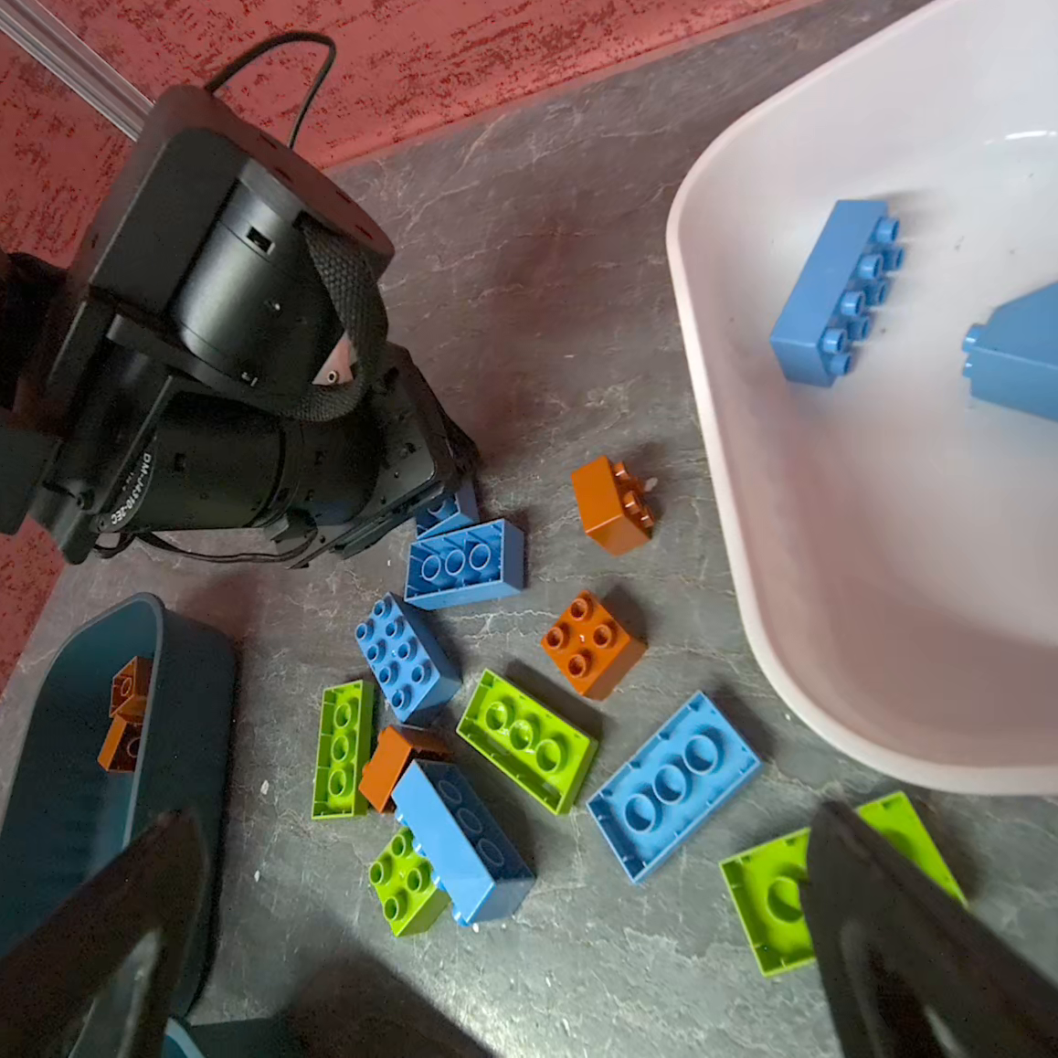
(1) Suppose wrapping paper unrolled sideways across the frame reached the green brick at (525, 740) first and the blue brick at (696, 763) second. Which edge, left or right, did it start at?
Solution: left
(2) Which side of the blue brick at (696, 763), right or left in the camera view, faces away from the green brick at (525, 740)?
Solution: right
